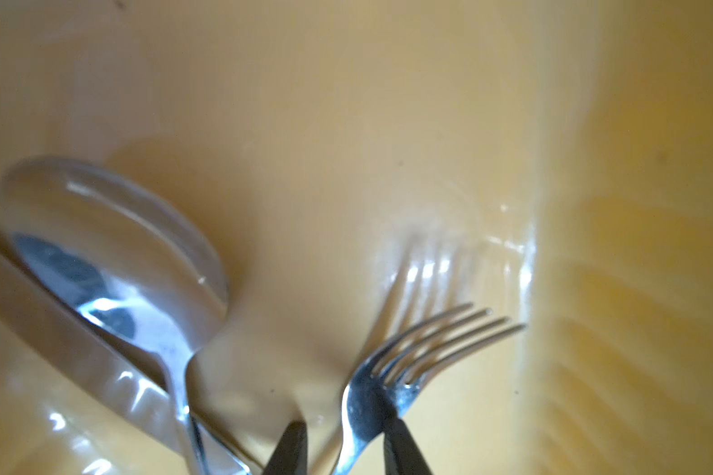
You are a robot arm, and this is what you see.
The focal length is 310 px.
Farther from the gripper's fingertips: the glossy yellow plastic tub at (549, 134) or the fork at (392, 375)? the glossy yellow plastic tub
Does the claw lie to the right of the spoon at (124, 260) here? yes
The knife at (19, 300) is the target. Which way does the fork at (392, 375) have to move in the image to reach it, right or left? left
